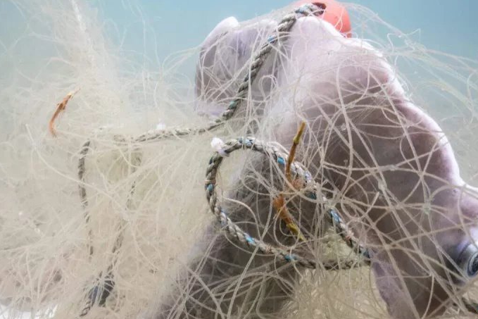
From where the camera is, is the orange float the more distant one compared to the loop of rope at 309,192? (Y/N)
Y
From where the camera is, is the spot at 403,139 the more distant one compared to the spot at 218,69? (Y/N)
N
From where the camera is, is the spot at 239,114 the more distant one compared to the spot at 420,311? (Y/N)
Y
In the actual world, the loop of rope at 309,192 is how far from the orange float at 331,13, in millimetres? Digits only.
199
